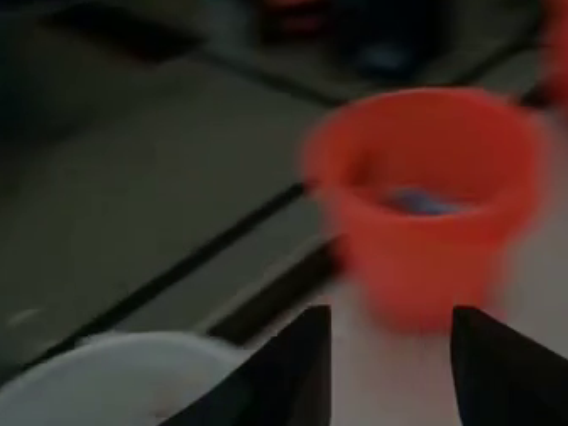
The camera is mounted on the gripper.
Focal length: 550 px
[request] Q: distance between the surface at (374, 364) and the surface at (166, 16), in m? Number only.
[reply] 3.66
[request] Camera distance of the surface at (132, 75), in m? Number only.
[reply] 3.00
[request] Taking 7 m as the threshold, is the surface at (166, 16) beyond it from the camera?
[reply] no
[request] How much distance separates the camera from the surface at (48, 81), in m? Number only.
[reply] 3.10
[request] what is distance of the surface at (401, 198) to the camera
(Unit: m) Number only.
[reply] 0.41
[request] From where the camera sits, does the surface at (17, 239) lie nearer than the surface at (374, 364)?
[reply] no
